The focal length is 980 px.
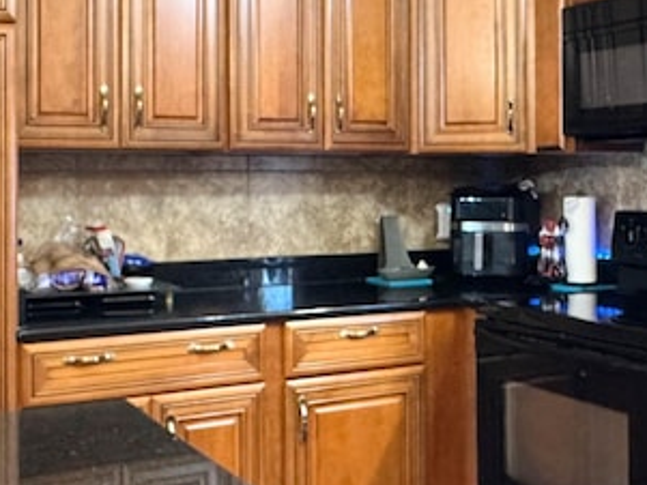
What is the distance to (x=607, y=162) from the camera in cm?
347

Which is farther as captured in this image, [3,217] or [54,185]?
[54,185]

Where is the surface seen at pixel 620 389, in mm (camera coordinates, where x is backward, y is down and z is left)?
(-2526, 366, -748)

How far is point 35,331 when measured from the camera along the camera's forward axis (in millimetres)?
2670

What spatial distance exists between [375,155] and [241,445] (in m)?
1.25

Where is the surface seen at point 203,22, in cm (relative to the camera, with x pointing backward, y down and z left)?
(-305, -70, 38)

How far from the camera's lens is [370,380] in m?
3.10

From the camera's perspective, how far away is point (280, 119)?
3201mm

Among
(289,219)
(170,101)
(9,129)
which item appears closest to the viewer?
(9,129)

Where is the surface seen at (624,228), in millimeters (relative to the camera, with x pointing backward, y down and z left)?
(-3279, -49, -1003)

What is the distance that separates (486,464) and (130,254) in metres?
1.32

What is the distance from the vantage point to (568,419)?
107 inches

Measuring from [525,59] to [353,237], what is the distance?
93 centimetres

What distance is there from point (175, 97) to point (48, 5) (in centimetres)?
47

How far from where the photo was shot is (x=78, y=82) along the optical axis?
114 inches

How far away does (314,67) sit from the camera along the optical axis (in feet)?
10.6

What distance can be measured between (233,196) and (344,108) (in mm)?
518

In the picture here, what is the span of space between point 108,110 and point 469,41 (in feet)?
4.15

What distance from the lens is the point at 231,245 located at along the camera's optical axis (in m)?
3.49

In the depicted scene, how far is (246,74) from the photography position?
313 centimetres

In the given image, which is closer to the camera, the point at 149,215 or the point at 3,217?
the point at 3,217

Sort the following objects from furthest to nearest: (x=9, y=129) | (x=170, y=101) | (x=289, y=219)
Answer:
(x=289, y=219) > (x=170, y=101) > (x=9, y=129)
